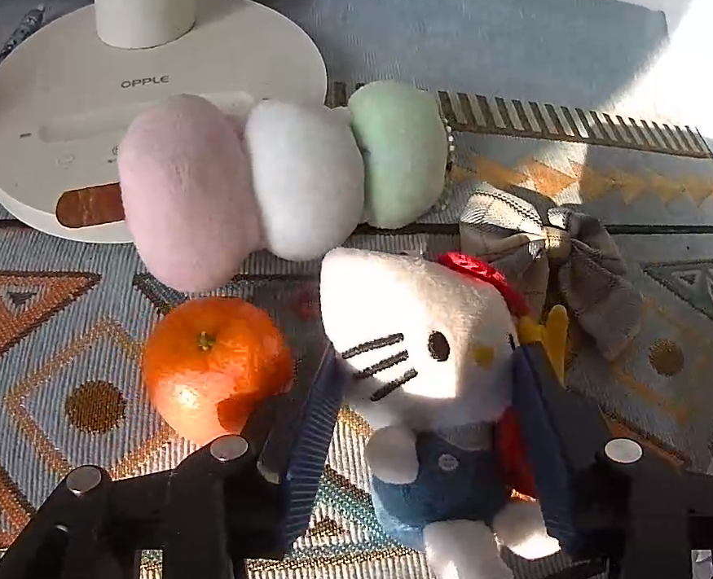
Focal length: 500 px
What is the depth value of the spot at (127, 269)?

151 millimetres

The spot at (156, 563) is how far from the camera?

109 millimetres

Are the camera and the spot at (108, 512) separated by more than 100 millimetres? Return a boolean.

false

Estimate the distance between the camera and the spot at (81, 419).

124 millimetres

Estimate the depth separation of the spot at (569, 231) relative to the spot at (182, 249).

44 millimetres

Where along the depth axis is the spot at (352, 536), counting from the camera?

122 millimetres

How long would a straight line from the spot at (352, 536) to the spot at (108, 512) be?

71 millimetres

